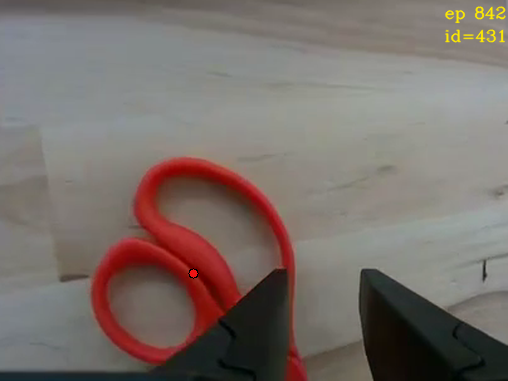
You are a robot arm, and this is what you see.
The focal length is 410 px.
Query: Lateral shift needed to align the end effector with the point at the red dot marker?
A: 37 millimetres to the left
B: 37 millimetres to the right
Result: A
